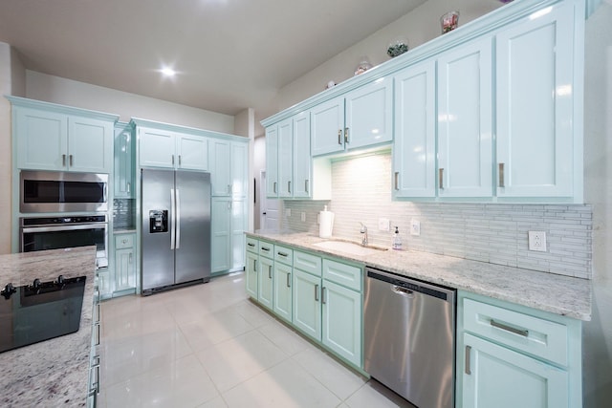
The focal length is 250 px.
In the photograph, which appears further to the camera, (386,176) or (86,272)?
(386,176)

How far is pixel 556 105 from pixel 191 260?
4.09 meters

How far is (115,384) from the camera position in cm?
182

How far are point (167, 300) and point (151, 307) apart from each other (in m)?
0.23

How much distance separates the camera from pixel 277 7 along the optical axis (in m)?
2.21

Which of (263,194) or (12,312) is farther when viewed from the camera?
(263,194)

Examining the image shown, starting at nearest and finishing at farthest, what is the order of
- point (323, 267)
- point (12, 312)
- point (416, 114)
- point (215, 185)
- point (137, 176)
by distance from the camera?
1. point (12, 312)
2. point (416, 114)
3. point (323, 267)
4. point (137, 176)
5. point (215, 185)

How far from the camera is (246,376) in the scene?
6.25ft

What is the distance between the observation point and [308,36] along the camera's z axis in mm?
2621

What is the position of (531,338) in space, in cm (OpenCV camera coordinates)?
(99, 59, 110)

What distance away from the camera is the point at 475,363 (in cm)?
125

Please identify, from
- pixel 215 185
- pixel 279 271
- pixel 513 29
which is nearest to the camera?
pixel 513 29

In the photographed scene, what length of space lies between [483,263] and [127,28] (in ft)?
12.2

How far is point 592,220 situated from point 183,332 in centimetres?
324

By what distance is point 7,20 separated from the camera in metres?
2.36

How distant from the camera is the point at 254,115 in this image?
5.20 m

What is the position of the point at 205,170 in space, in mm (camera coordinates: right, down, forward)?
(-1615, -536, 4023)

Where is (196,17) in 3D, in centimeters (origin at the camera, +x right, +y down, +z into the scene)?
(-102, -174, 234)

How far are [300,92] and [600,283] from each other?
3.37 metres

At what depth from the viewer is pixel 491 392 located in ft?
3.96

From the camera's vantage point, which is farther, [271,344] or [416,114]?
[271,344]

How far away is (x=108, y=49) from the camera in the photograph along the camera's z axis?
9.19 ft

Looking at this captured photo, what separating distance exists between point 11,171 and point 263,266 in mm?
2900
